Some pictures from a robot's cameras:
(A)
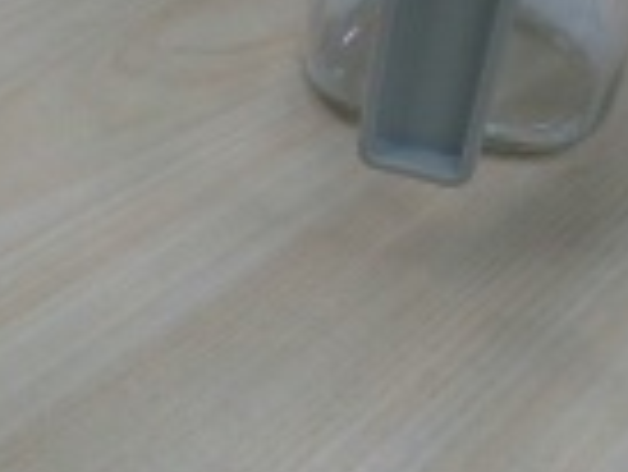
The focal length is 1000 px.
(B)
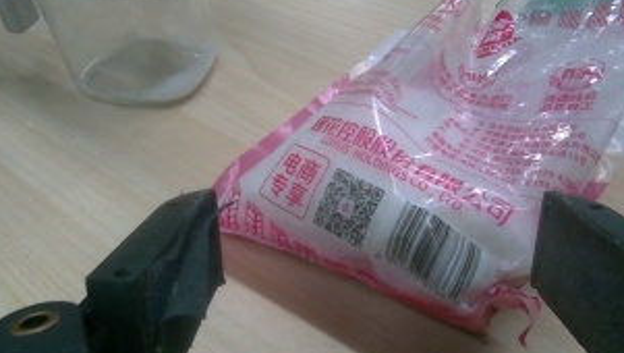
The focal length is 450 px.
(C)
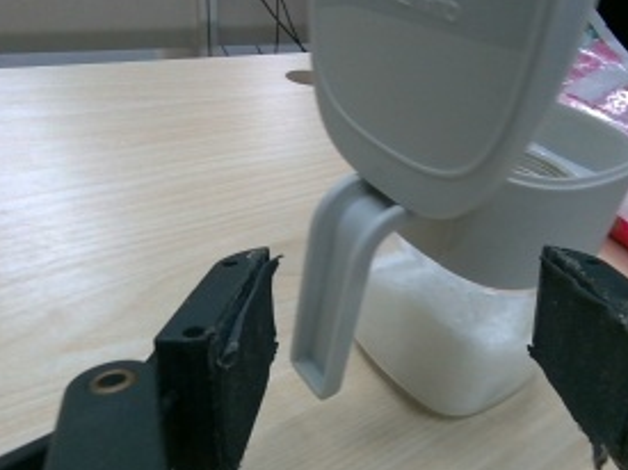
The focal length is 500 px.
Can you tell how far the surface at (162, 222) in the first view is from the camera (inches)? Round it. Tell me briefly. Around 8 in.
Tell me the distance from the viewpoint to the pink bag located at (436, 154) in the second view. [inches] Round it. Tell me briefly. I'd estimate 6 in.
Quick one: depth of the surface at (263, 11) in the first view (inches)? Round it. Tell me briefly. Estimated at 10 in.
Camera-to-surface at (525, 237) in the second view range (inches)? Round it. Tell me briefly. Depth: 5 in.
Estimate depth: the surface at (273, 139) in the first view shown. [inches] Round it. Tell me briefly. 9 in from the camera.
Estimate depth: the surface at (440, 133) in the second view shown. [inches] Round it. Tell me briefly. Roughly 6 in.
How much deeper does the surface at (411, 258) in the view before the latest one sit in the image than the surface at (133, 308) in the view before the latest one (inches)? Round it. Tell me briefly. 3 in more distance.
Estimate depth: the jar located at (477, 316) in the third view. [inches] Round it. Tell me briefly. The depth is 6 in.
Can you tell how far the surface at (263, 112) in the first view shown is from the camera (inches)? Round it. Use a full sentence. The surface at (263, 112) in the first view shown sits about 9 in away.
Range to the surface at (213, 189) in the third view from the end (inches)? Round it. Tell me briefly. 8 in or so.
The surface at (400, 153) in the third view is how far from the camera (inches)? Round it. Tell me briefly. It's about 5 in away.
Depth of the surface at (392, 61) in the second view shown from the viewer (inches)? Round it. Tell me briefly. Roughly 7 in.
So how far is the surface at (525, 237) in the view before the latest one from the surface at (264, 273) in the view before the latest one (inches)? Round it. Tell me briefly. Estimated: 4 in.
